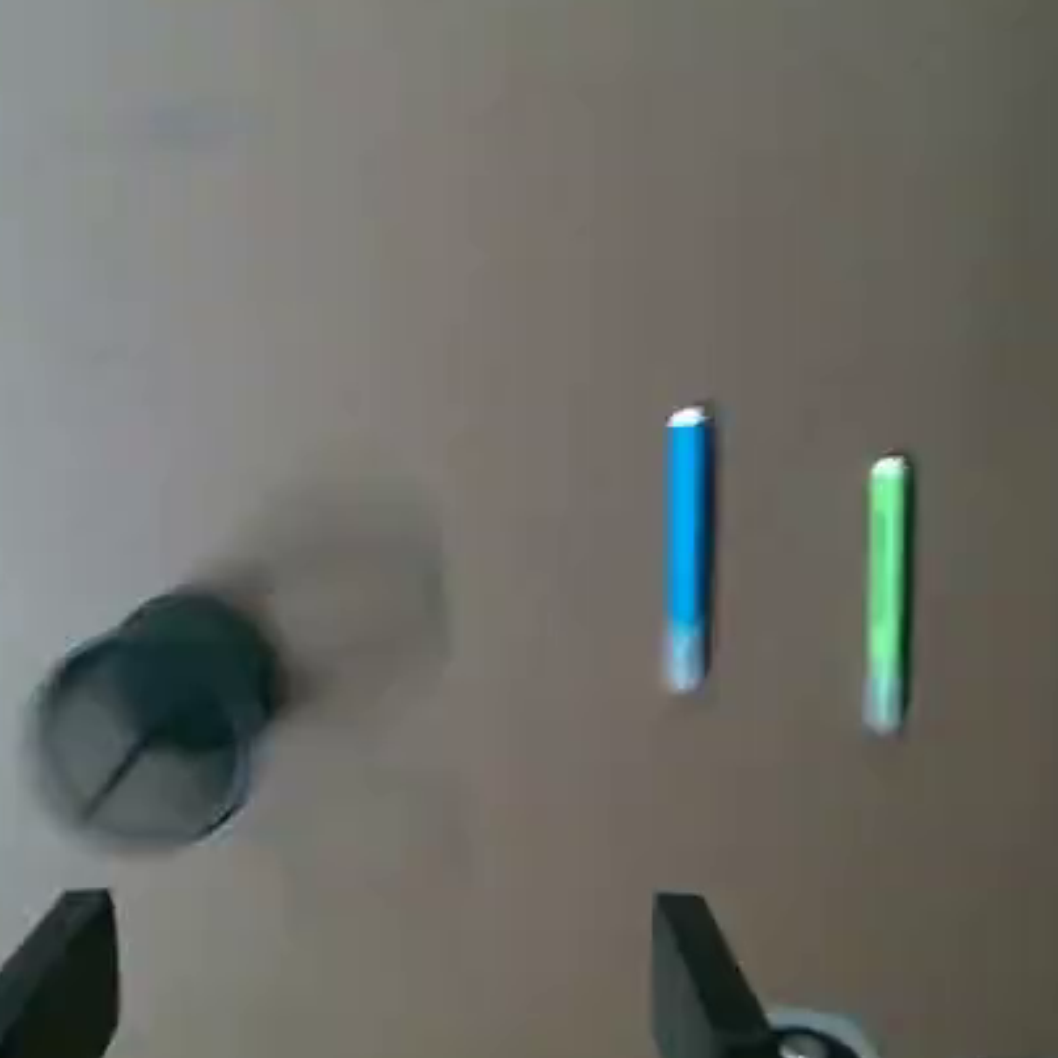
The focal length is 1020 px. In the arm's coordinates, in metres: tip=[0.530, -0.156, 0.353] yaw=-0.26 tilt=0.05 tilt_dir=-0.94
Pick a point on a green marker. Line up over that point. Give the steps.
Green marker: pixel (894, 475)
Where the gripper would land: (402, 564)
Offset right in the picture ~ 0.241 m
Offset up in the picture ~ 0.041 m
Picture right, in the arm's axes = (cos(yaw), sin(yaw)) = (cos(-0.26), sin(-0.26)) = (0.966, -0.257)
Picture up, in the arm's axes = (-sin(yaw), cos(yaw)) = (0.257, 0.966)
Move = offset right * picture right + offset up * picture up = 0.241 * (0.966, -0.257) + 0.041 * (0.257, 0.966) = (0.243, -0.022) m
New position = tip + move = (0.530, -0.156) + (0.243, -0.022) = (0.773, -0.178) m
Distance to move = sqrt(0.243**2 + (-0.022)**2) = 0.244 m
Lined up before the move (within 0.02 m)? 0.244 >= 0.02, so no
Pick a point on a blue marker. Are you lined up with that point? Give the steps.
Blue marker: pixel (690, 422)
Where the gripper would land: (402, 564)
Offset right in the picture ~ 0.140 m
Offset up in the picture ~ 0.068 m
Picture right, in the arm's axes = (cos(yaw), sin(yaw)) = (cos(-0.26), sin(-0.26)) = (0.966, -0.257)
Picture up, in the arm's axes = (-sin(yaw), cos(yaw)) = (0.257, 0.966)
Move = offset right * picture right + offset up * picture up = 0.140 * (0.966, -0.257) + 0.068 * (0.257, 0.966) = (0.153, 0.030) m
New position = tip + move = (0.530, -0.156) + (0.153, 0.030) = (0.683, -0.126) m
Distance to move = sqrt(0.153**2 + 0.030**2) = 0.156 m
Lined up (within 0.02 m)? 0.156 >= 0.02, so no
